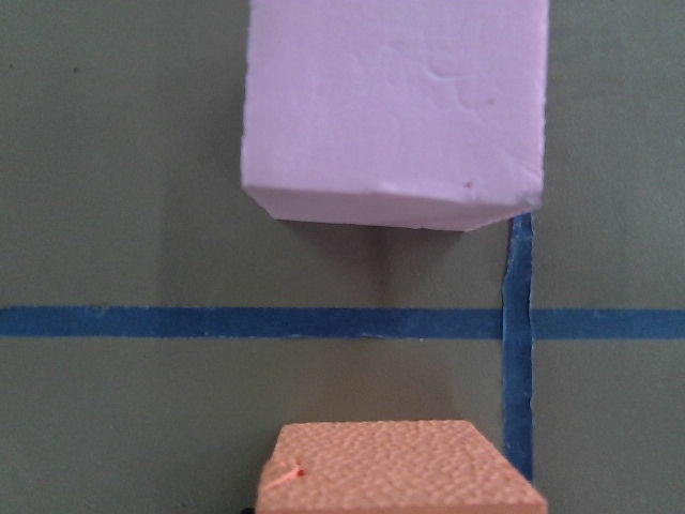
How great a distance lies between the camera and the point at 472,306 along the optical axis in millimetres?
161

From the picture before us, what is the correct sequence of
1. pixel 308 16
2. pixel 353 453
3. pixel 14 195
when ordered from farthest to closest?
pixel 14 195
pixel 353 453
pixel 308 16

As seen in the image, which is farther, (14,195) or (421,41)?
(14,195)

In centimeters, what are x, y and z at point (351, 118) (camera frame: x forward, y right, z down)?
(10.2, 0.2, -2.9)

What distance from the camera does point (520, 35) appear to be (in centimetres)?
10.3

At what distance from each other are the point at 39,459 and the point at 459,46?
0.169 meters

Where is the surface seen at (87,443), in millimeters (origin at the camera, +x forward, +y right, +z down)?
(156, -81, 58)

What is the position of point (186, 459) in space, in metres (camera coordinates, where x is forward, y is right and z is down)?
(0.157, -0.049, 0.064)

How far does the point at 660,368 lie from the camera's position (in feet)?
0.531

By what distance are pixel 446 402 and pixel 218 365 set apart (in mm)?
74

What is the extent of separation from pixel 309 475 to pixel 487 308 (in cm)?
7.9

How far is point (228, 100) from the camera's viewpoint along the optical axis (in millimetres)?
162

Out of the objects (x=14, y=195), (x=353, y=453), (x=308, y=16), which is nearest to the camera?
(x=308, y=16)

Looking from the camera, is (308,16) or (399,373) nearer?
(308,16)

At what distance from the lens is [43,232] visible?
0.520 feet

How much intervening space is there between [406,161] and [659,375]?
0.123 m

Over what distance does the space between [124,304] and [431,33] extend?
0.396ft

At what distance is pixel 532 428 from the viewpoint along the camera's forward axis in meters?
0.160

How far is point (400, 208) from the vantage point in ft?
0.387

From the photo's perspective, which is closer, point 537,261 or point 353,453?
point 353,453

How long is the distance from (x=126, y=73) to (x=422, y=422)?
147 mm

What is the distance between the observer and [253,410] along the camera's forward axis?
158 mm

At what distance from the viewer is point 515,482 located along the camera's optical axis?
11.2 centimetres
